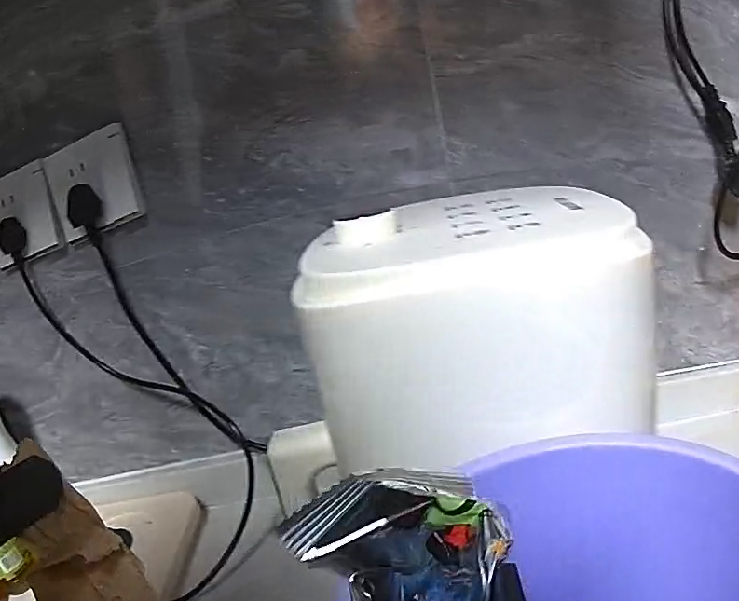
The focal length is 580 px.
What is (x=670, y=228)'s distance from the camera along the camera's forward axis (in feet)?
1.54

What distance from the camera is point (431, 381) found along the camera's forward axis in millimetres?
269

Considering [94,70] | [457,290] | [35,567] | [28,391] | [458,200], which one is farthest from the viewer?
[28,391]

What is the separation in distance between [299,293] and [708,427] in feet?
1.40

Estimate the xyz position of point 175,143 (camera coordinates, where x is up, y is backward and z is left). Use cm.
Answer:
(14.2, -46.8, 16.8)

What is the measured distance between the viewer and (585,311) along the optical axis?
0.846 ft

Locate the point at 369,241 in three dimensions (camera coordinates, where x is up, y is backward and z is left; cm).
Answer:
(3.4, -32.6, 0.0)

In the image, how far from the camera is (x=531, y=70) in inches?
17.27

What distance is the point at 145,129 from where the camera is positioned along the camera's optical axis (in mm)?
463

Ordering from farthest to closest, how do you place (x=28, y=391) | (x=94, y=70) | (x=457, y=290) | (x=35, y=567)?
(x=28, y=391), (x=94, y=70), (x=457, y=290), (x=35, y=567)

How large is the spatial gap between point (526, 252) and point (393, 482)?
15.7 centimetres

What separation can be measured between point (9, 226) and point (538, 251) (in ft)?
1.57

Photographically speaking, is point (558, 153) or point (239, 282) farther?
point (239, 282)

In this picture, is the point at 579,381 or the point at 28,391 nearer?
the point at 579,381

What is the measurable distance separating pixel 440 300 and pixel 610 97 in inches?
12.05

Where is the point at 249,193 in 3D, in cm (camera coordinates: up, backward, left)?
(9.4, -48.0, 10.3)

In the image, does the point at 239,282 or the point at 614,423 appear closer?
the point at 614,423

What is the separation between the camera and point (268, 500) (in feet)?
1.80

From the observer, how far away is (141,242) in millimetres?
495

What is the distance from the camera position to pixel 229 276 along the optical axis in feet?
1.65

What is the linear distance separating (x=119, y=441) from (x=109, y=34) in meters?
0.41

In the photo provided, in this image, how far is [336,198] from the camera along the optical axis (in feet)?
1.58

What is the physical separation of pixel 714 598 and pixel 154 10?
1.891 feet
